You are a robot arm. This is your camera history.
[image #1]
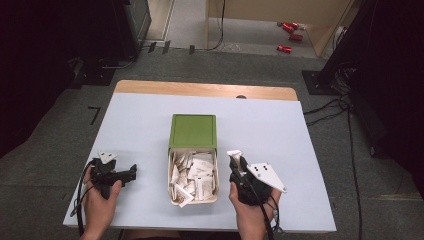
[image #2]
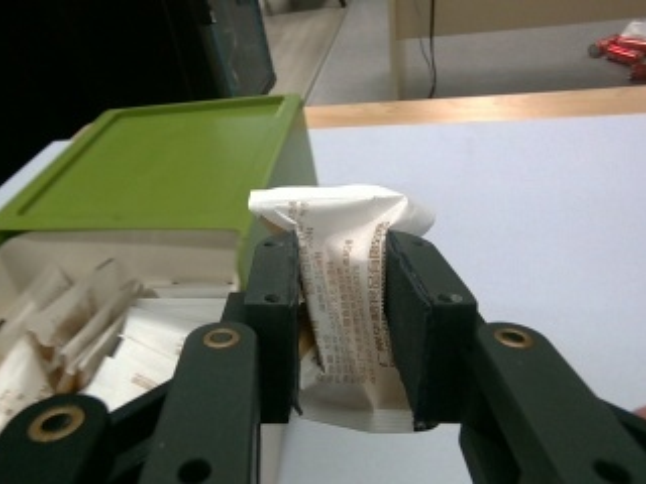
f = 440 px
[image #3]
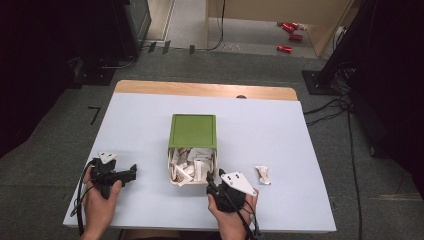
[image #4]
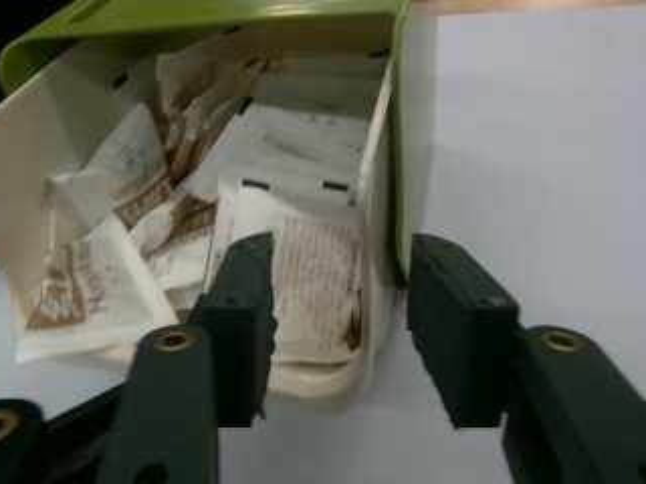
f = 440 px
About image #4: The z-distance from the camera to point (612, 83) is 290mm.
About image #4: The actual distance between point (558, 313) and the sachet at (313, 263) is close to 111mm.
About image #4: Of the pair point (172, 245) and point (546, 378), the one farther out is point (172, 245).
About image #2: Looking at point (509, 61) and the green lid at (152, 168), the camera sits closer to the green lid at (152, 168).
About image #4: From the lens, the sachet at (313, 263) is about 155mm away.
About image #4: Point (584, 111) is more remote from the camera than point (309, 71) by 88mm.
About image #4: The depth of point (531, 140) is 266mm.
